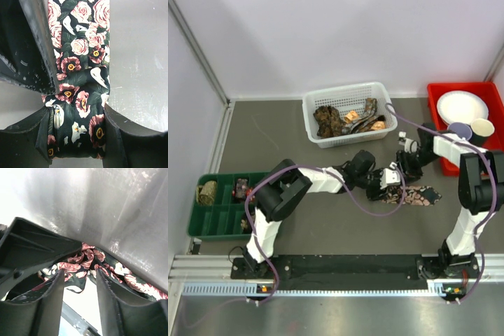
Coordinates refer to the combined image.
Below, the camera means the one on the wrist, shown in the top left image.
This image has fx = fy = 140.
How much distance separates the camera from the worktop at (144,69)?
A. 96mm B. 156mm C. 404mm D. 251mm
B.

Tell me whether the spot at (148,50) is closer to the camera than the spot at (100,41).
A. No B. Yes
A.

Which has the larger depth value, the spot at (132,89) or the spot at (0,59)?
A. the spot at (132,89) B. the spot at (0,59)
A.

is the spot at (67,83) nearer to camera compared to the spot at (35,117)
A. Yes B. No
B.

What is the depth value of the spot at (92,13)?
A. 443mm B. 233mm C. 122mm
C.

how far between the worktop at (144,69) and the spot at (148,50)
23mm.

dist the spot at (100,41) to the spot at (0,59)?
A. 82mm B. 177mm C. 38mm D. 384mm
A.

